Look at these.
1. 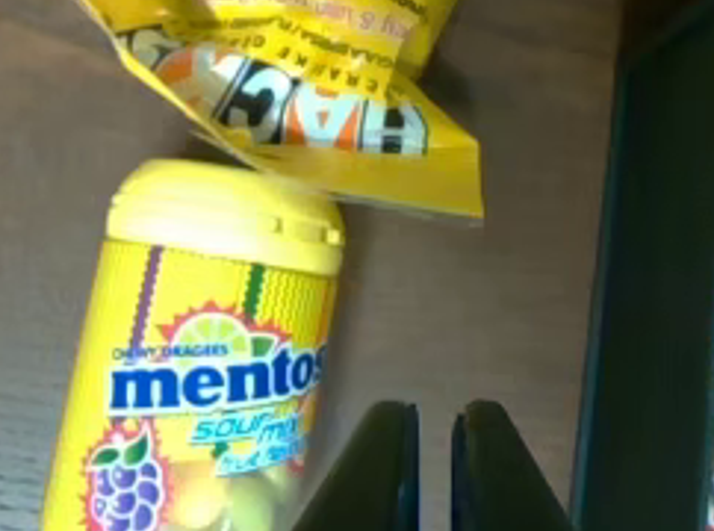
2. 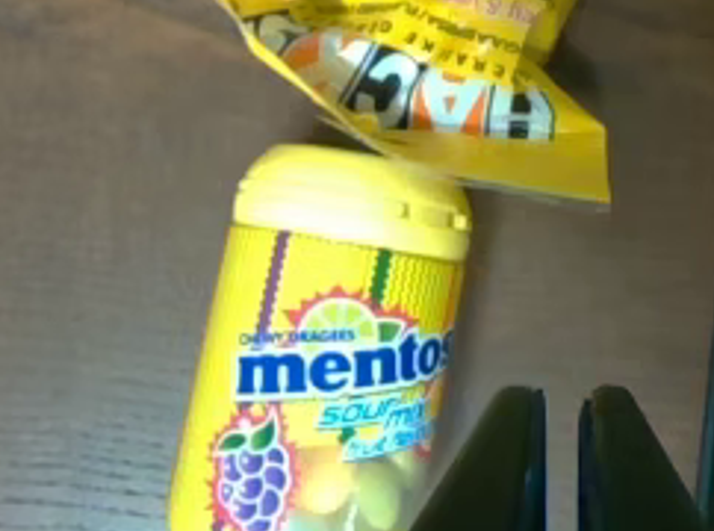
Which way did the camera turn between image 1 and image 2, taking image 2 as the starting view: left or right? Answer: Right
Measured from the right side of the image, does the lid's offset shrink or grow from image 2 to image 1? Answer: Grow
